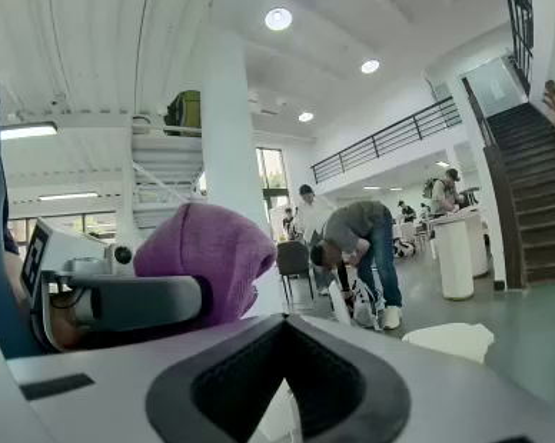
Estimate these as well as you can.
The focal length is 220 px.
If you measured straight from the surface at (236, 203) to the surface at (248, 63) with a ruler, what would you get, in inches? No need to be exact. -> My estimate is 210 inches.
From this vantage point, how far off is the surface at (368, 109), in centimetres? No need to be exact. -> Approximately 636 centimetres.
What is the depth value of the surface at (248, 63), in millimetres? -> Roughly 4710 millimetres.
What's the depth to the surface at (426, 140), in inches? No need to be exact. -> The camera is 189 inches from the surface at (426, 140).
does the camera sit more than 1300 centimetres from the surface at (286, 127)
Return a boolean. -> false
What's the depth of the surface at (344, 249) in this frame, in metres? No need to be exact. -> It's about 1.65 metres away.
